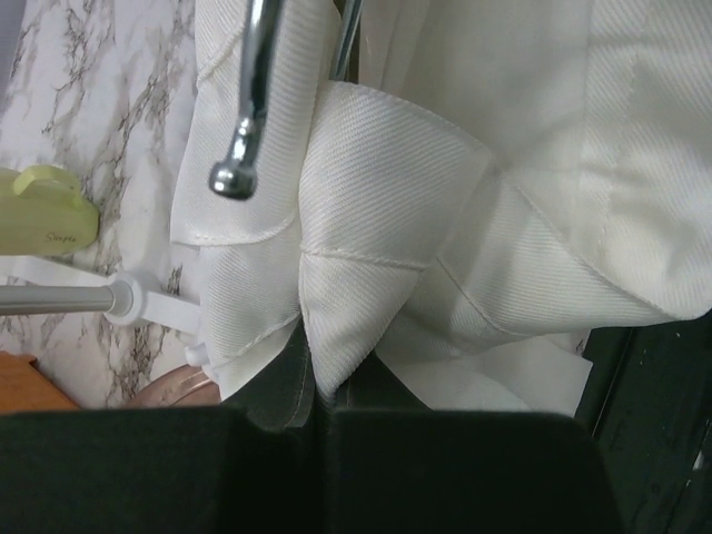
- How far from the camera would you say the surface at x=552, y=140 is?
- The distance between the lens and the surface at x=552, y=140 is 17.2 centimeters.
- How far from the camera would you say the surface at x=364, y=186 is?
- The distance between the lens and the surface at x=364, y=186 is 8.9 centimeters.
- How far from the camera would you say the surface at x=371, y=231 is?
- The distance between the lens and the surface at x=371, y=231 is 9.1 centimeters.
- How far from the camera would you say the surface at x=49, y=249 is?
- The distance between the lens and the surface at x=49, y=249 is 43.8 centimeters.
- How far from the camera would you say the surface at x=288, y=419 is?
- The distance between the lens and the surface at x=288, y=419 is 6.7 centimeters.
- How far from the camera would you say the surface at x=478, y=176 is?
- The distance between the lens and the surface at x=478, y=176 is 10.8 centimeters.
